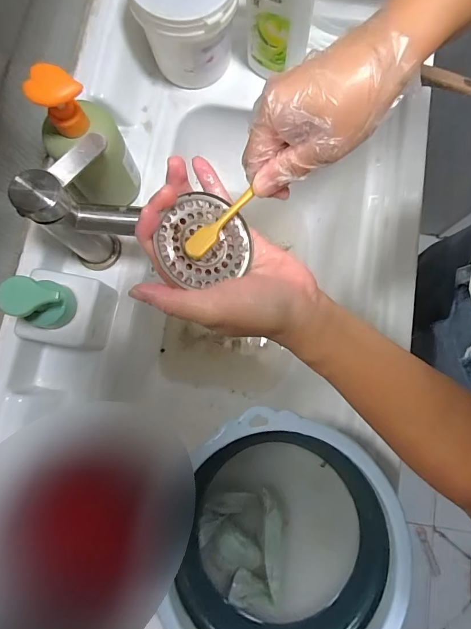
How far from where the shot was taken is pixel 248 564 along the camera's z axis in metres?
0.413

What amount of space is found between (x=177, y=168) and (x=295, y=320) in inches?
4.68

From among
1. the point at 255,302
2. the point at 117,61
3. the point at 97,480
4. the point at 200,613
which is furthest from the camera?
the point at 117,61

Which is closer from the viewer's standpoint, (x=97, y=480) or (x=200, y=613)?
(x=200, y=613)

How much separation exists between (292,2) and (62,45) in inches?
14.11

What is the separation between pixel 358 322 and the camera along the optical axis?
10.81 inches

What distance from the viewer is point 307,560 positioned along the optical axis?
1.384 ft

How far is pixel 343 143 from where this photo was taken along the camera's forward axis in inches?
8.55

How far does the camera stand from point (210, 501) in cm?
42.4

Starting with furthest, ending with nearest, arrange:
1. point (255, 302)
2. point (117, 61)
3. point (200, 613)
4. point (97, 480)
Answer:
point (117, 61) > point (97, 480) > point (200, 613) > point (255, 302)

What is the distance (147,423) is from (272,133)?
40.3 centimetres

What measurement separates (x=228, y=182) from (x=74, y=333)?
1.104 feet

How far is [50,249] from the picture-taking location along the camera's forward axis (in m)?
0.460

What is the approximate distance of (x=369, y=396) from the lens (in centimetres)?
25.9

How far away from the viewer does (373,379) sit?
251mm

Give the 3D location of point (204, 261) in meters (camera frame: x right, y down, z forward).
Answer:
(-0.020, -0.035, 0.251)

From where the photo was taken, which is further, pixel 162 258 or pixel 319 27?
pixel 319 27

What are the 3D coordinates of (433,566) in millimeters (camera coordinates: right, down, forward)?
(584, 733, 1137)

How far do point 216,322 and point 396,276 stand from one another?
1.041 ft

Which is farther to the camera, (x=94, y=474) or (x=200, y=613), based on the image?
(x=94, y=474)

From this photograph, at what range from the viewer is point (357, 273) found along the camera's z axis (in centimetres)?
50.0

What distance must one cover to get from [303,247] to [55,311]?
372 mm

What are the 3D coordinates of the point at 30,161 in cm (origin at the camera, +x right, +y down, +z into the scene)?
(-22.7, -17.1, 42.9)
